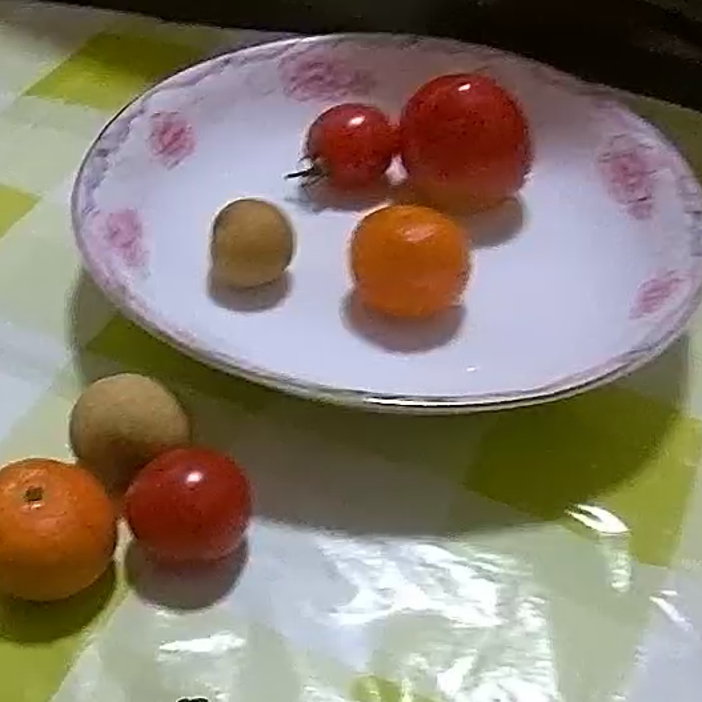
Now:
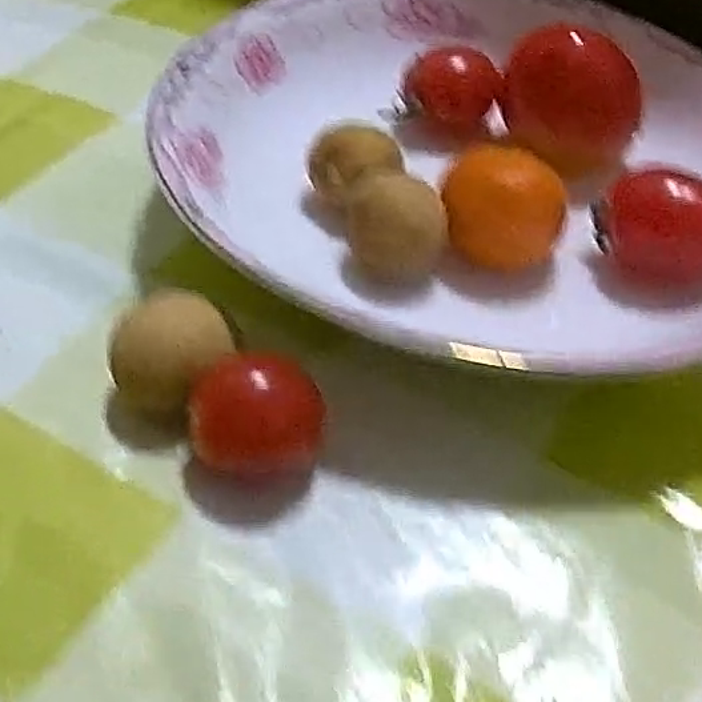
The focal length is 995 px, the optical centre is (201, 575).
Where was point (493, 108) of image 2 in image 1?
[394, 161]
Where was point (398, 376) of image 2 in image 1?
[324, 424]
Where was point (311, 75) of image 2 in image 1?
[221, 144]
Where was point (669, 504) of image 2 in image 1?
[583, 516]
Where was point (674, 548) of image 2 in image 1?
[591, 555]
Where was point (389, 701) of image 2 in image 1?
out of view
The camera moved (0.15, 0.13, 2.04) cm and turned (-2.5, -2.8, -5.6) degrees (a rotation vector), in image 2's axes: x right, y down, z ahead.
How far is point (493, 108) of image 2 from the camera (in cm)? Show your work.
In image 1: (394, 161)
Lens distortion: too large to triangulate
Depth ~ 26.5 cm
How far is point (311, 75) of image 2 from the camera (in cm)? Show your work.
In image 1: (221, 144)
Lens distortion: too large to triangulate
Depth ~ 27.5 cm
